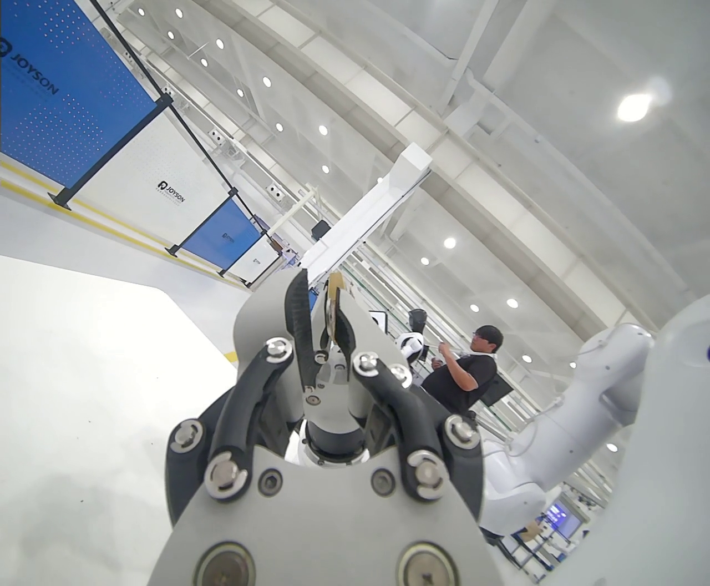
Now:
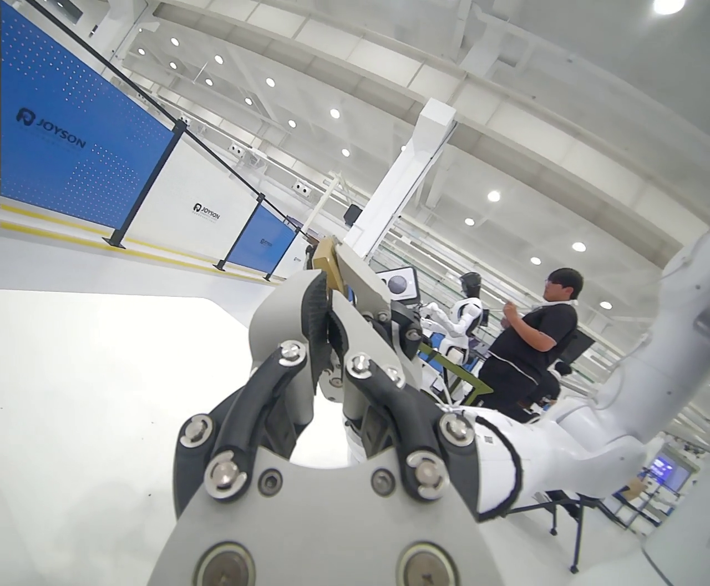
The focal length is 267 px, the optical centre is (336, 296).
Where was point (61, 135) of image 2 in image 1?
[34, 75]
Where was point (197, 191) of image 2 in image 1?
[166, 168]
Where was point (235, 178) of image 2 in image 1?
[209, 164]
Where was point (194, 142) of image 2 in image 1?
[175, 118]
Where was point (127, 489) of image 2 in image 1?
[72, 485]
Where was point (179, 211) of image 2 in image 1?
[142, 185]
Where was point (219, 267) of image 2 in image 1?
[172, 252]
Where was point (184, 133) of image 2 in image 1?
[167, 107]
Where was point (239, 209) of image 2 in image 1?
[207, 197]
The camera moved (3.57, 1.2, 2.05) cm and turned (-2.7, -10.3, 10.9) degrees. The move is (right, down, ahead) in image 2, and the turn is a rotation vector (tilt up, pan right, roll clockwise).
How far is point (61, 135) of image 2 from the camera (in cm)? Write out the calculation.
In image 1: (34, 75)
Lens distortion: too large to triangulate
Estimated depth: about 145.4 cm
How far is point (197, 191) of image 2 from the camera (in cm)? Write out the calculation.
In image 1: (166, 168)
Lens distortion: small
With the camera's turn undone = (166, 168) rotated by (2.7, 10.3, -10.9) degrees = (205, 193)
Parallax in x = 205 - 197 = 8 px, too small to triangulate
Estimated depth: about 260.4 cm
